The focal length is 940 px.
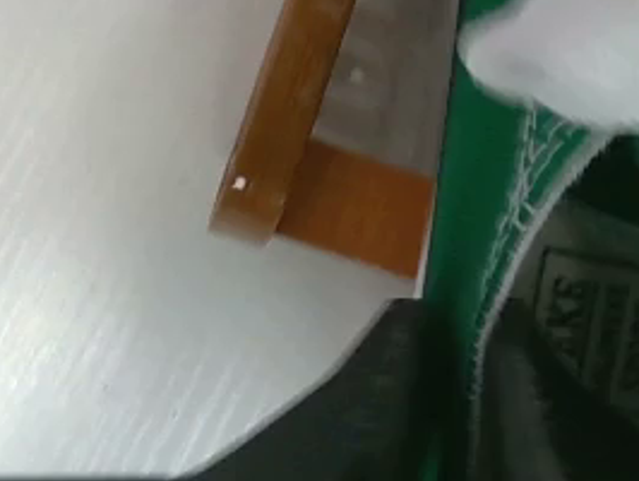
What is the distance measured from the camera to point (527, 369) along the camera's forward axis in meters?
0.108

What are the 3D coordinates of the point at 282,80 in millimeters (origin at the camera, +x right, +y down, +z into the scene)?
(-6, -28, 168)

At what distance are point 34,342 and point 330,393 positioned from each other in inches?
4.44

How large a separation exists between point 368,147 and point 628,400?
0.078 metres

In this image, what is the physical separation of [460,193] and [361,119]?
2.79 inches

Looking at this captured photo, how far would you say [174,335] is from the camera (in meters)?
0.203

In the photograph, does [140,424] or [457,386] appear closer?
[457,386]

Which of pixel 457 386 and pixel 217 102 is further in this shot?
pixel 217 102

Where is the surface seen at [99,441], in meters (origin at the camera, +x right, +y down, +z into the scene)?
(-0.045, 0.041, 0.203)

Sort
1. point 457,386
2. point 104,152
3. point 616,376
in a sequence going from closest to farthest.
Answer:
1. point 457,386
2. point 616,376
3. point 104,152

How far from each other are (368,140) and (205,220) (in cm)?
3.8

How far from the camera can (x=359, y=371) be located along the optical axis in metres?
0.111

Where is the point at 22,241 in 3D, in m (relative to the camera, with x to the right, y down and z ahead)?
(-0.059, 0.000, 0.198)

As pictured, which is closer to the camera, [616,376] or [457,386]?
[457,386]

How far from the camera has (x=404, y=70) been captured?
0.199m

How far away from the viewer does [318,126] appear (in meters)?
0.196

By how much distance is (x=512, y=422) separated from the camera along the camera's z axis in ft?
0.309

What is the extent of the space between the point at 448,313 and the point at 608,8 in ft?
0.174

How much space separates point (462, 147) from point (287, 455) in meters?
0.059

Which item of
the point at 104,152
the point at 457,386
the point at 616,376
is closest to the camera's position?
the point at 457,386

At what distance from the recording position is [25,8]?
0.194 metres

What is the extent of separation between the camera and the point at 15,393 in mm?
201

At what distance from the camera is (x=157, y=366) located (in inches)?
8.00
